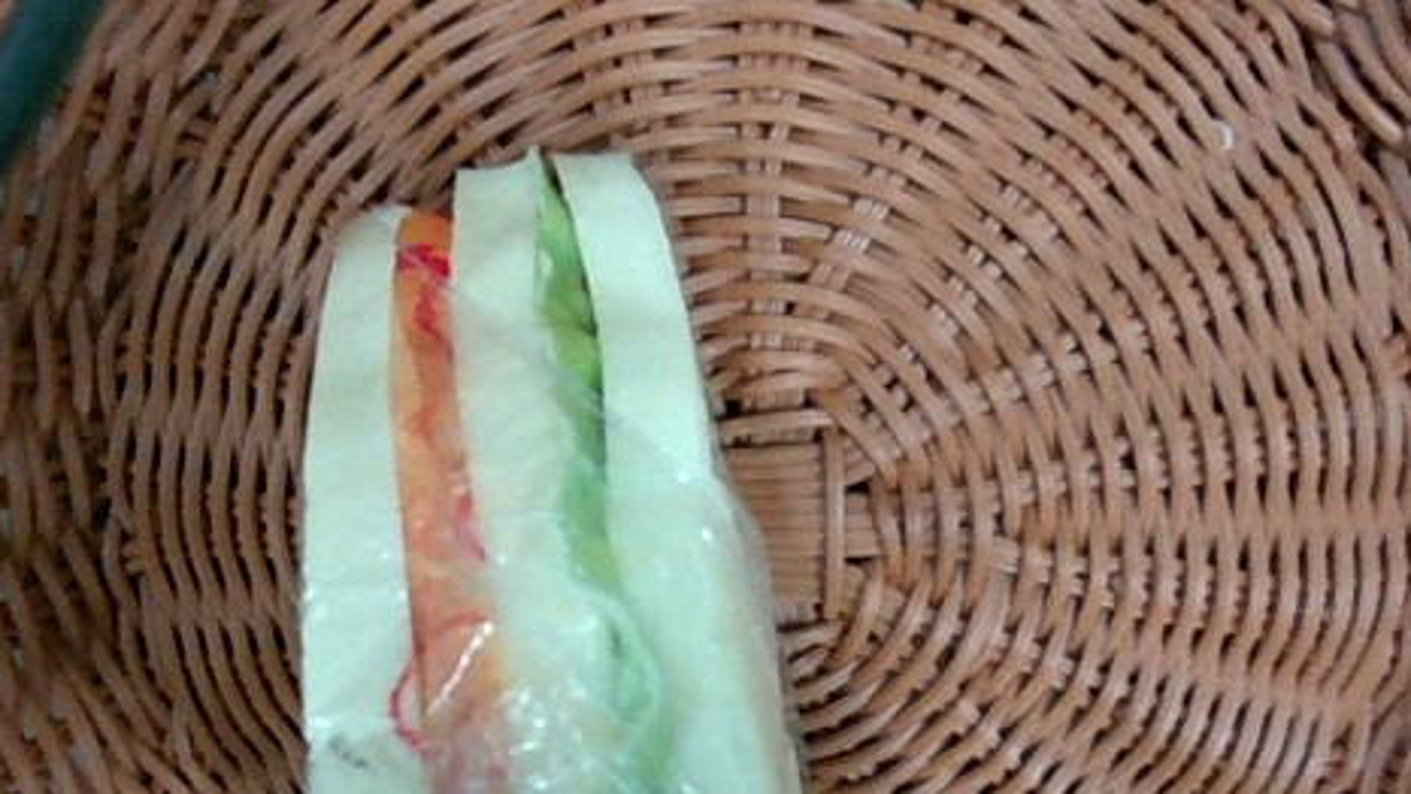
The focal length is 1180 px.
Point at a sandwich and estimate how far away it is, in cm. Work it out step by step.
Location: (543, 756)
Opposite edges: (304, 689), (779, 678)
Apparent size = sqrt((779 - 304)**2 + (689 - 678)**2) = 475 px
Physical size ~ 5.1 cm
Depth = focal length * physical size / apparent size = 1180 * 5.1 / 475 = 12.7 cm
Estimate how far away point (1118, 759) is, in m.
0.190
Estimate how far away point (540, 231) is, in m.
0.151
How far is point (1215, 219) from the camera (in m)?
0.173
